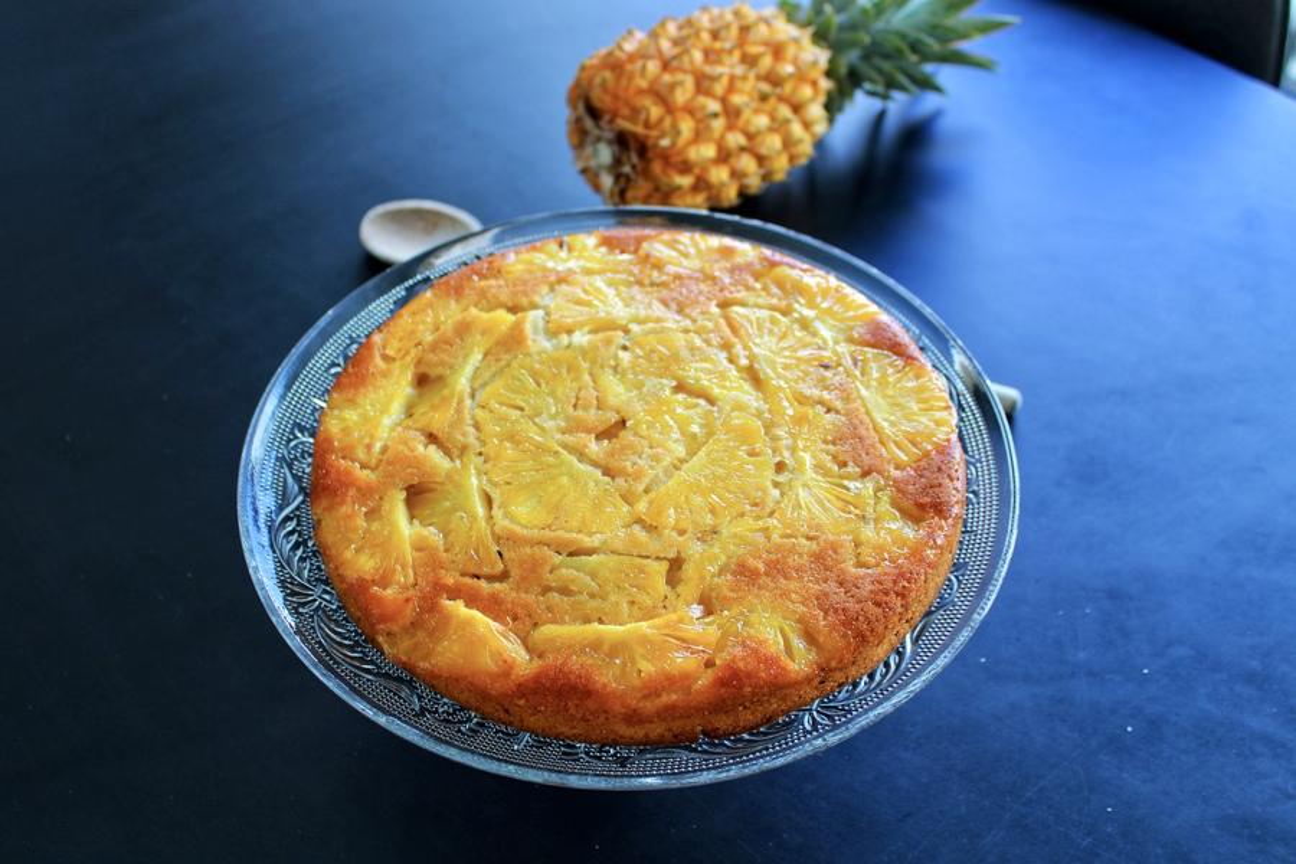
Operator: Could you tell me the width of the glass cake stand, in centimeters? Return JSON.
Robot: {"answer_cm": 28.0}
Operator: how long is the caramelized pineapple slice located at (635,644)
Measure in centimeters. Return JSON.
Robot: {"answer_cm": 6.5}
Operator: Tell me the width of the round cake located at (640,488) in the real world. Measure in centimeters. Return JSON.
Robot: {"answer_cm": 24.4}
